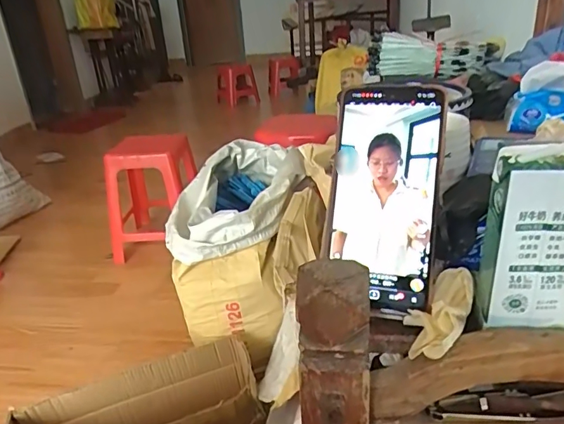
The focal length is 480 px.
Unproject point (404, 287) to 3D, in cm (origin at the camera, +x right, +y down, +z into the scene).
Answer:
(8.7, 5.3, 33.7)

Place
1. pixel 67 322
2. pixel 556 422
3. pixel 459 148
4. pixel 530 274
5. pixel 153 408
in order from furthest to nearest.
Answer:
1. pixel 67 322
2. pixel 153 408
3. pixel 459 148
4. pixel 556 422
5. pixel 530 274

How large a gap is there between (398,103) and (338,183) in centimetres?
7.4

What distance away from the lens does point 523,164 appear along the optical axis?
258 millimetres

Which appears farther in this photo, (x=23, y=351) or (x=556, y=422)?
(x=23, y=351)

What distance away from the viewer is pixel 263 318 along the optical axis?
109.1 centimetres

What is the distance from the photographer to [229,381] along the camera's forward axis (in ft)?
3.641

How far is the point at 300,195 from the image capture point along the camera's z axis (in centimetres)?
105.2

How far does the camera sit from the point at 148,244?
2.080 meters

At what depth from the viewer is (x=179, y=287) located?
3.608 ft

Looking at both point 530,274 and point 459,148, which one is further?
point 459,148

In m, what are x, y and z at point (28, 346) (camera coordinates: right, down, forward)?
(-0.823, 0.438, 1.555)

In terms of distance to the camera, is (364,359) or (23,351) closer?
(364,359)

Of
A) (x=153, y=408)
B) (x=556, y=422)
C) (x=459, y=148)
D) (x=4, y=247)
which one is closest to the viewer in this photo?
(x=556, y=422)

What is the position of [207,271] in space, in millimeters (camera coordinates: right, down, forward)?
(-167, 133, 1071)

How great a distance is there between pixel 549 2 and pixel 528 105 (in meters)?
0.317

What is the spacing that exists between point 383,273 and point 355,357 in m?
0.072

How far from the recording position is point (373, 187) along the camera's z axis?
13.85 inches

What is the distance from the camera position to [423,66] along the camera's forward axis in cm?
136.0

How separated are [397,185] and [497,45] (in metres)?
1.233

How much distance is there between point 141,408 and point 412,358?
0.936 meters

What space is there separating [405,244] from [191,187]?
101.3 cm

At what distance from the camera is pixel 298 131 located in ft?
6.168
